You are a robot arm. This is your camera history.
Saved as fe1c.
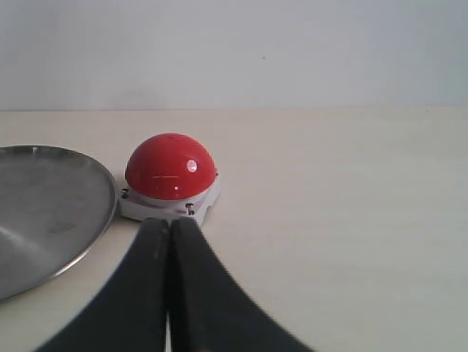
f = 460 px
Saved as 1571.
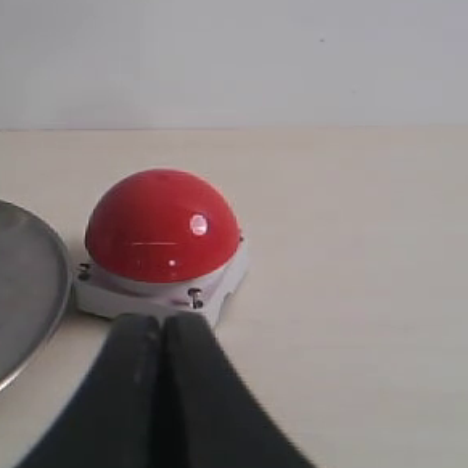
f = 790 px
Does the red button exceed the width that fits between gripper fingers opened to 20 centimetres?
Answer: no
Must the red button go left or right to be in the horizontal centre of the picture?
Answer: right
